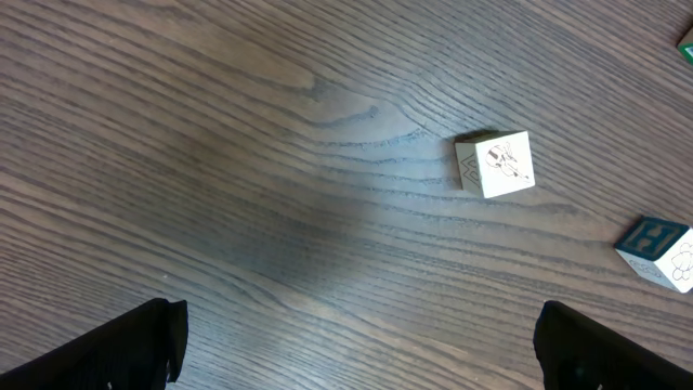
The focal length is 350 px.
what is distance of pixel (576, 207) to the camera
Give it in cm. 22.9 centimeters
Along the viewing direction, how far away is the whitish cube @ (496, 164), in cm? 18.8 centimeters
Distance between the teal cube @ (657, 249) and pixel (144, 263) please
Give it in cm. 31.2 centimeters
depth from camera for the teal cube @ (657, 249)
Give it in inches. 8.4 inches
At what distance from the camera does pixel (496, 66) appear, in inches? 8.3 inches
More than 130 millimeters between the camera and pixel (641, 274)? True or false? true
